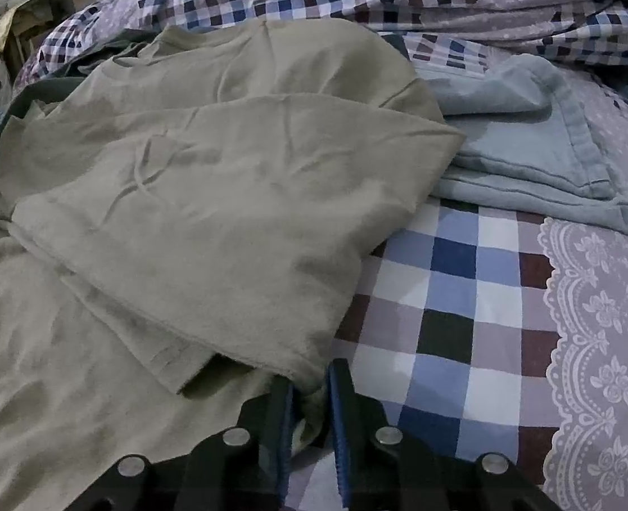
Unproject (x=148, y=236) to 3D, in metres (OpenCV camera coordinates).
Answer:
(-0.078, -0.010, 0.153)

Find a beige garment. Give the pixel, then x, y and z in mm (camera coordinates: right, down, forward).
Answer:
(217, 183), at (-50, -38, 176)

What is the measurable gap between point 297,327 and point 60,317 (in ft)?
0.427

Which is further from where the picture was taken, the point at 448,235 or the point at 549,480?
the point at 448,235

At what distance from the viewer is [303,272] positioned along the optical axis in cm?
13.5

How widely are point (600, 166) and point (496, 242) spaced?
11.5 cm

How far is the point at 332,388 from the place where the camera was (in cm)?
9.9

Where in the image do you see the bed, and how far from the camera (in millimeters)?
(459, 295), 152 millimeters

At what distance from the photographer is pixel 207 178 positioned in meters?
0.180

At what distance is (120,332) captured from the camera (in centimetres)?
13.6

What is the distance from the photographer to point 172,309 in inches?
5.00

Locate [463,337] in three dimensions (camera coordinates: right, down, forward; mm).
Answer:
(64, 34, 137)

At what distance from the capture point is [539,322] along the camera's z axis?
135mm

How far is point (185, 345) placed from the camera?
5.06 inches

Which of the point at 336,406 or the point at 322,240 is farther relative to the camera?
the point at 322,240

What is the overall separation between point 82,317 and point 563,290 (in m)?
0.245

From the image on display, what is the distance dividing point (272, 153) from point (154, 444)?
5.97 inches

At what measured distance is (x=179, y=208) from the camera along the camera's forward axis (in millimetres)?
165

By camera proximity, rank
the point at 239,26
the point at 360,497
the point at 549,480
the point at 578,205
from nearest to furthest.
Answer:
the point at 360,497 → the point at 549,480 → the point at 578,205 → the point at 239,26

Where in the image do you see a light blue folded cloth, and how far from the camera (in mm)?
[532, 137], 220 mm
